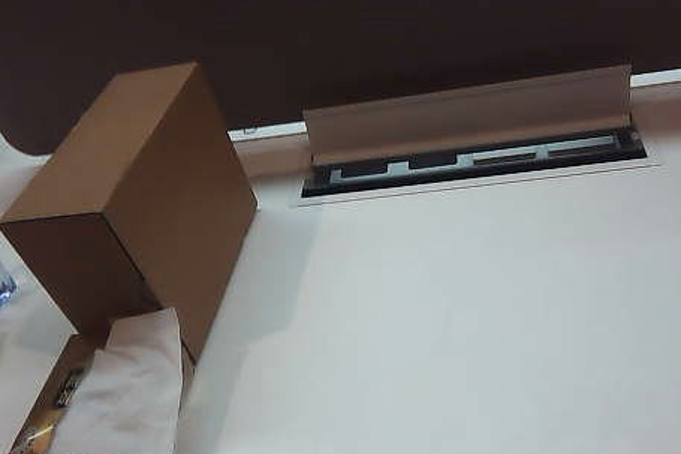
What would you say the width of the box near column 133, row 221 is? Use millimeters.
Roughly 189 millimeters.

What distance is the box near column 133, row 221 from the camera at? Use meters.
Roughly 0.532 meters.

